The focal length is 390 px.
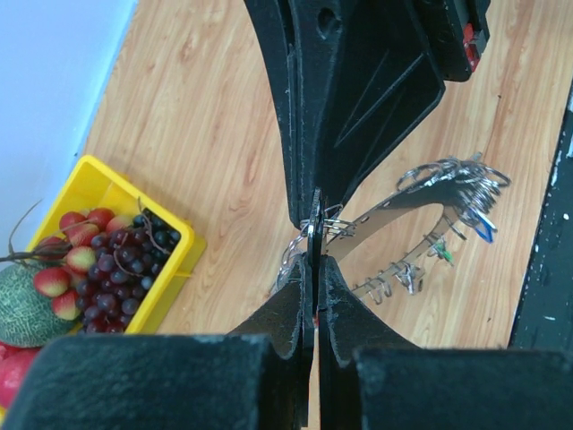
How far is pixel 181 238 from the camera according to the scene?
52.3cm

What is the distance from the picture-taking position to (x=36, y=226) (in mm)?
691

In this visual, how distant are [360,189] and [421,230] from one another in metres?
0.090

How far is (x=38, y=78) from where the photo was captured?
2.102ft

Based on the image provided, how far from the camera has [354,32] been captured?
121 millimetres

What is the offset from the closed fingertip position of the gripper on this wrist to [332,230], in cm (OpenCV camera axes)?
(0.8, -1.2, 1.0)

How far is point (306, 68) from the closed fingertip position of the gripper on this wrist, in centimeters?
7.0

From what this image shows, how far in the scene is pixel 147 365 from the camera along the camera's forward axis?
0.109 ft

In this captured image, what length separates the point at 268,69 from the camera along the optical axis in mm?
140

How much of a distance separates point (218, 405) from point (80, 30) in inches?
31.35

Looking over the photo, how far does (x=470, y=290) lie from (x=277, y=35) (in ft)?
1.203

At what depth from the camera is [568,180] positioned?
1.253ft

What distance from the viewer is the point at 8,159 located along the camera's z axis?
24.88 inches

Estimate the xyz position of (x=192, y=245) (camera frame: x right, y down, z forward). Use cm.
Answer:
(-12.3, 4.1, 52.6)

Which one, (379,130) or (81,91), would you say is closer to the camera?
(379,130)

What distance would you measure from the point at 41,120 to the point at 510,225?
70.8cm

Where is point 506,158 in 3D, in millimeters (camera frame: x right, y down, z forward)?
(246, -64, 413)

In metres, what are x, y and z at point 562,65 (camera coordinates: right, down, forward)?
(0.310, -0.168, 0.407)

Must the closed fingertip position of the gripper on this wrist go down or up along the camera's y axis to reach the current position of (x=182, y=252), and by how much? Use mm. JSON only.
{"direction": "down", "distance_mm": 27}

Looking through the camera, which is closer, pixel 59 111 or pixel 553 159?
pixel 553 159

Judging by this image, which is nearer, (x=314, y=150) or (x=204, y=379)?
(x=204, y=379)

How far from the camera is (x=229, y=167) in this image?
56.4 cm

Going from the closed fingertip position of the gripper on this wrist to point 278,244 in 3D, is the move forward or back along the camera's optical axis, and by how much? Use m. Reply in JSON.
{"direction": "forward", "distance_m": 0.358}

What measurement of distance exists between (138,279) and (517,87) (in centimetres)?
52.1

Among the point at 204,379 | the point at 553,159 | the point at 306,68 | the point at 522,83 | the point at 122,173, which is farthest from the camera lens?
the point at 122,173

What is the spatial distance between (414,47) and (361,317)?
9.9cm

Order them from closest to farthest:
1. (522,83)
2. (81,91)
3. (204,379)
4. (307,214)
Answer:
(204,379)
(307,214)
(522,83)
(81,91)
